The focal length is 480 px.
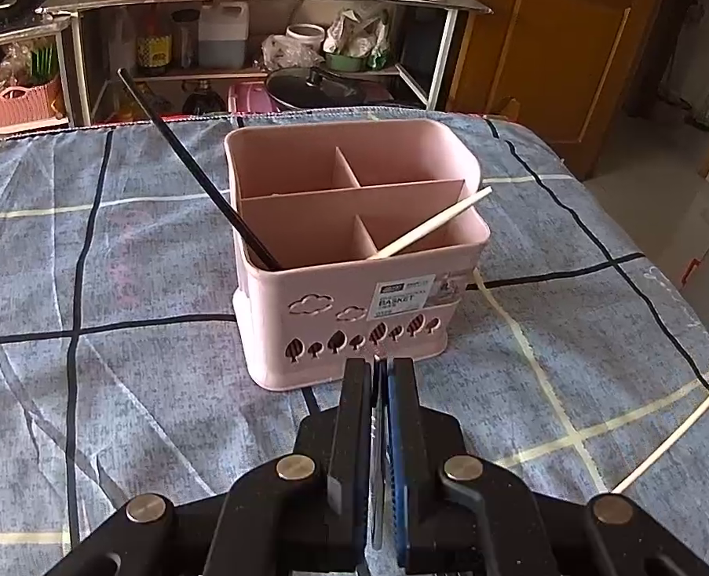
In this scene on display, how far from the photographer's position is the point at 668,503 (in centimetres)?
27.5

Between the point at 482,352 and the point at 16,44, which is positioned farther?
the point at 16,44

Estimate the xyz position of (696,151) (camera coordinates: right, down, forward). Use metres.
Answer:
(2.386, -0.914, 2.652)

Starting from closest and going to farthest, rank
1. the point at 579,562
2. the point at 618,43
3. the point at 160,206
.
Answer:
the point at 579,562
the point at 160,206
the point at 618,43

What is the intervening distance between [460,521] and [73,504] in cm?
26.6

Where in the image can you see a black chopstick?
(197, 170)

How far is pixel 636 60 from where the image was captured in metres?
1.545

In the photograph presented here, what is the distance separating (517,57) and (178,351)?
60.27 inches

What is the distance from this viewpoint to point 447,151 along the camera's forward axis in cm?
31.6

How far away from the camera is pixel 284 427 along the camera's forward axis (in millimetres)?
299

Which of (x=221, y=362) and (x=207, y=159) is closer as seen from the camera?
(x=221, y=362)

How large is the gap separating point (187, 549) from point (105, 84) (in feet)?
5.180

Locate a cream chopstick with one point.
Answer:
[677,432]

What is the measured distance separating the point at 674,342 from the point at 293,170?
37.3cm

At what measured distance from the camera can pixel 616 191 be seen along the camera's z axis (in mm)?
2018

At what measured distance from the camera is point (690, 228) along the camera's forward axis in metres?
1.918

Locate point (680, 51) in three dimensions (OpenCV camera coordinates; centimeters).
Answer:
(231.3, -164.5, 254.8)

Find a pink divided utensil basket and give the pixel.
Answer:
(356, 247)

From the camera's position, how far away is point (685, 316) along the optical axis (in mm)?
408

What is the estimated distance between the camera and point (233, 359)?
0.334 meters

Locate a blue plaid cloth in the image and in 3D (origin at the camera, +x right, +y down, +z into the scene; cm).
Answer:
(74, 311), at (-21.9, 2.2, 33.2)
